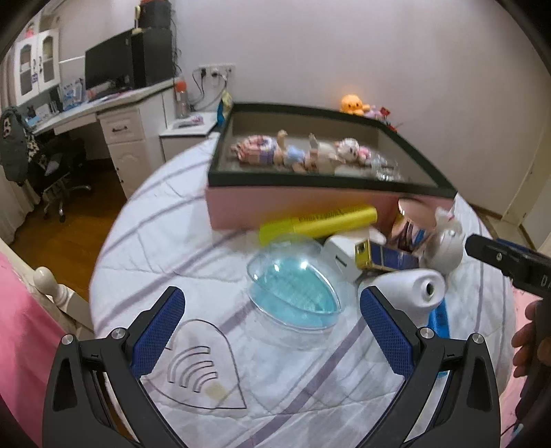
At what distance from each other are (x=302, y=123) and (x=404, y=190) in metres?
0.23

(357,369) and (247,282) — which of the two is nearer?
(357,369)

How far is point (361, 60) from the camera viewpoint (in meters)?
0.93

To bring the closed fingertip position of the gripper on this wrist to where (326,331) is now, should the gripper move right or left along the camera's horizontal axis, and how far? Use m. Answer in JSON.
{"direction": "right", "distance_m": 0.038}

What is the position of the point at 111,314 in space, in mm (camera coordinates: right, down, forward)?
(-120, 66, 117)

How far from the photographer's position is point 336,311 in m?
0.14

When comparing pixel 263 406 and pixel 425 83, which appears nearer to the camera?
pixel 263 406

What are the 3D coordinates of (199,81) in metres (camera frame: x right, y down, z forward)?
(-0.463, -0.951, 1.099)

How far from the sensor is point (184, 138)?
1036 mm

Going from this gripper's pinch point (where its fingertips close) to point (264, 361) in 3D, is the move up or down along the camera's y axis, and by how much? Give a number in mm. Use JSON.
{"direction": "down", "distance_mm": 48}

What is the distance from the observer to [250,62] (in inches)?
40.27

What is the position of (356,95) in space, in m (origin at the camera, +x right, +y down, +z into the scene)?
(0.568, -0.860, 1.113)

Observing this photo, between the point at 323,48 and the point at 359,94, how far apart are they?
1.261ft

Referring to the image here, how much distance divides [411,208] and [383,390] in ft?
0.49

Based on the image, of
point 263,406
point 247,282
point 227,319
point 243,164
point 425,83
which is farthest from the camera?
point 425,83

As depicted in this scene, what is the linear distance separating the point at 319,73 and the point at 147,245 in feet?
4.50

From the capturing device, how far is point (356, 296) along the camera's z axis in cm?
14.9

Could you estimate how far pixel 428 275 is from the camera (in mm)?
105

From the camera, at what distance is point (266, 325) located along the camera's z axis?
130 mm

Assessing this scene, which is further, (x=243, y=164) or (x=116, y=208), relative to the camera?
(x=116, y=208)

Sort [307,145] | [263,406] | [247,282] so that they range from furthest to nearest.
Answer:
1. [307,145]
2. [247,282]
3. [263,406]

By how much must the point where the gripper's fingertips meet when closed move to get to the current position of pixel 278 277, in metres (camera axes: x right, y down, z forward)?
(0.006, 0.003, 0.025)

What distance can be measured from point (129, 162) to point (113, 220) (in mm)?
411

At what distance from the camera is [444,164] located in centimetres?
132.9

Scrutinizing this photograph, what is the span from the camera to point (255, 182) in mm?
159

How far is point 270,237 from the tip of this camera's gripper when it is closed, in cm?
5.0

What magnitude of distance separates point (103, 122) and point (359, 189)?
126.2 centimetres
